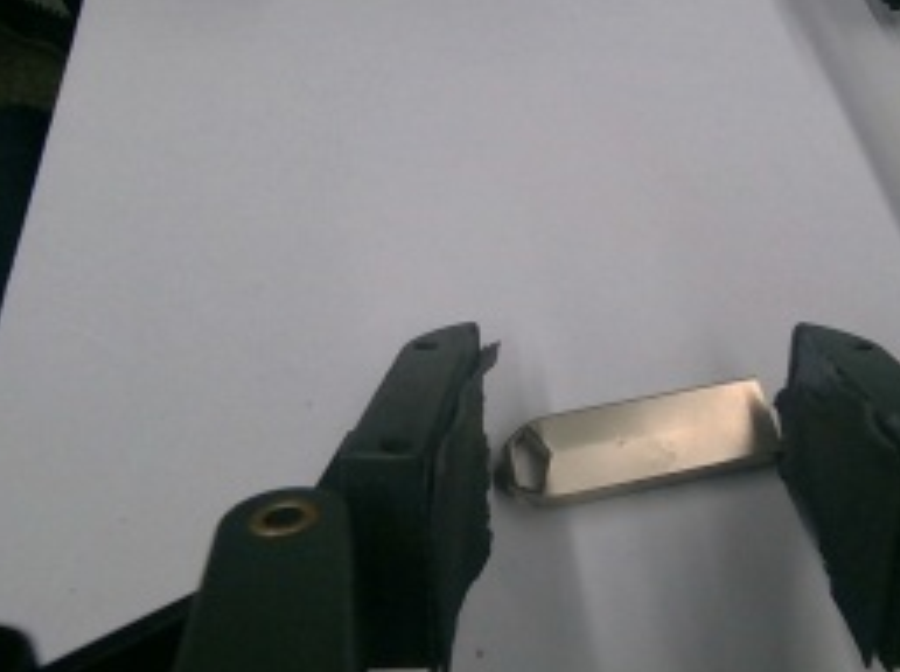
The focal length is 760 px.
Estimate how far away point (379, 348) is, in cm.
11.8
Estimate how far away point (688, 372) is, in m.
0.116
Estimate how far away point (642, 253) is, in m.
0.128
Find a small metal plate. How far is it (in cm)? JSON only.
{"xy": [614, 449], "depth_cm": 10.8}
